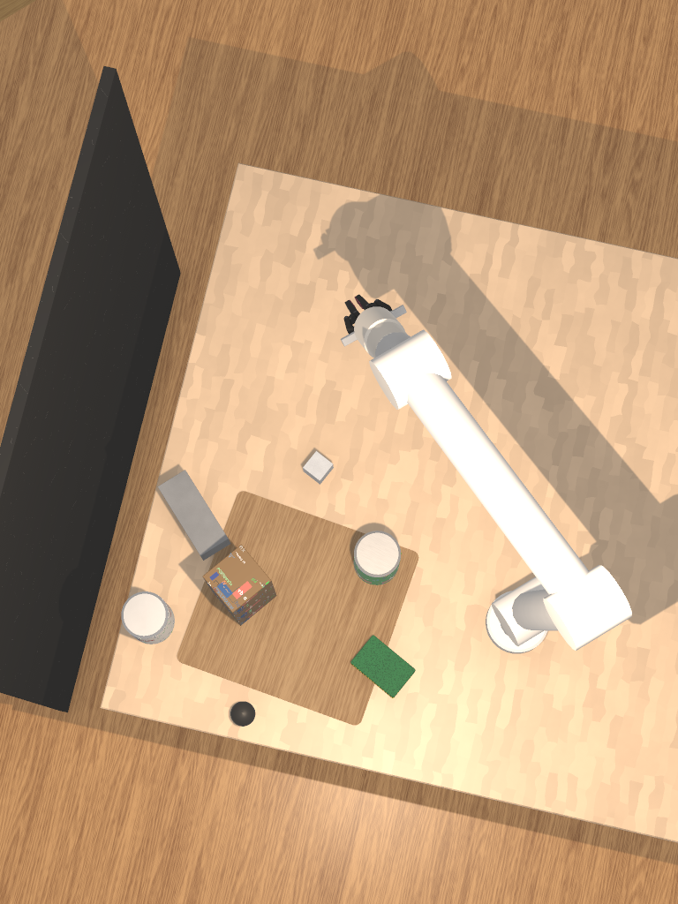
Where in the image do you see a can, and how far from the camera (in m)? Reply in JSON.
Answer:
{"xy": [147, 617], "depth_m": 2.754}

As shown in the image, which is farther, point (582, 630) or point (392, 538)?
point (392, 538)

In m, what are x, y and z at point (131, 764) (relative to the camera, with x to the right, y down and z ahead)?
(-0.426, 0.641, 3.616)

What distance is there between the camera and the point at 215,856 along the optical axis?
358.0 centimetres

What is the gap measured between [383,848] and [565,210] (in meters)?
1.414

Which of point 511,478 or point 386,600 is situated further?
point 386,600

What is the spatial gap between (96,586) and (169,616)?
2.974 ft

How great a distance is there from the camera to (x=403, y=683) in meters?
2.813

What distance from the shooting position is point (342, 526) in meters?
2.888

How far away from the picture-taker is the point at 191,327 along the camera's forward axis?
3794mm

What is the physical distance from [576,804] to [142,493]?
1.302 m

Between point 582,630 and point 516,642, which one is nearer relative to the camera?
point 582,630

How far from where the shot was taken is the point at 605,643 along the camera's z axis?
2852 mm

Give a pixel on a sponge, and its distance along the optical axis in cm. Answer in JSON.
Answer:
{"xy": [382, 666], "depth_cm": 281.8}

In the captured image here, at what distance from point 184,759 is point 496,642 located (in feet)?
3.381

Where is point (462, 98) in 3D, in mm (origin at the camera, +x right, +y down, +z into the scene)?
(272, -780, 3892)

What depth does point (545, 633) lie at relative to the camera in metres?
2.822

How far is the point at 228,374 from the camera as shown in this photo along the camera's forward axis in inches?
115.80

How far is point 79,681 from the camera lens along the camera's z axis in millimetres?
3649
